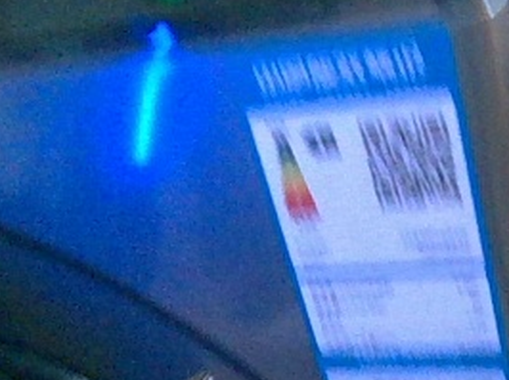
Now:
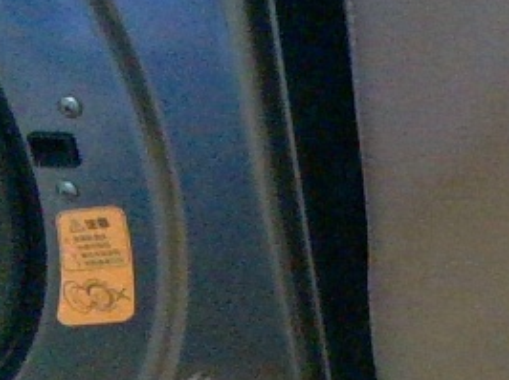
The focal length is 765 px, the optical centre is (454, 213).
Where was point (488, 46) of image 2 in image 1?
out of view
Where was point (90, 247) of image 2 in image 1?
out of view
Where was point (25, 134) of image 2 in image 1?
out of view
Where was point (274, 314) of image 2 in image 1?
out of view
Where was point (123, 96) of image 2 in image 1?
out of view
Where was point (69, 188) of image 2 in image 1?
out of view
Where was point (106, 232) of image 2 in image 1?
out of view
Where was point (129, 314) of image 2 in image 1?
out of view
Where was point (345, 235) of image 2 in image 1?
out of view
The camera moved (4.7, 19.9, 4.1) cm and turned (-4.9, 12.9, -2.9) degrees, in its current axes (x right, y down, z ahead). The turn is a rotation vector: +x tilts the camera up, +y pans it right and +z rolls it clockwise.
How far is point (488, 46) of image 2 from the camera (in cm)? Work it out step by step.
Same point in image 1: out of view, so can't triangulate
Depth by eye: about 28.8 cm
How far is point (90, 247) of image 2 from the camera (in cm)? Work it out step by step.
Same point in image 1: out of view, so can't triangulate
Depth by eye: about 33.3 cm
